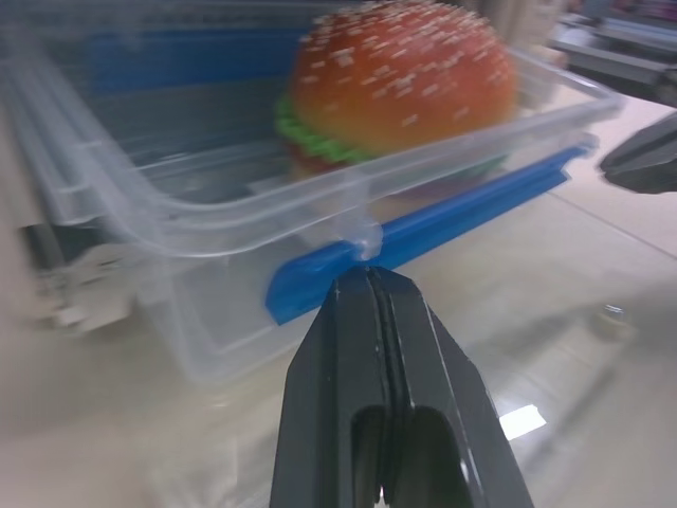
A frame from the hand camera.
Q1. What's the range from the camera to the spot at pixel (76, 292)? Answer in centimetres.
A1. 14.7 centimetres

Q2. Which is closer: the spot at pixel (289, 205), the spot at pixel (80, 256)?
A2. The spot at pixel (289, 205)

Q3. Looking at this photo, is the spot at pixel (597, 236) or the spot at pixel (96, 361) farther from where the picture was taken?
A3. The spot at pixel (597, 236)

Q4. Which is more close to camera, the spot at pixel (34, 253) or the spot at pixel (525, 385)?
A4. The spot at pixel (34, 253)

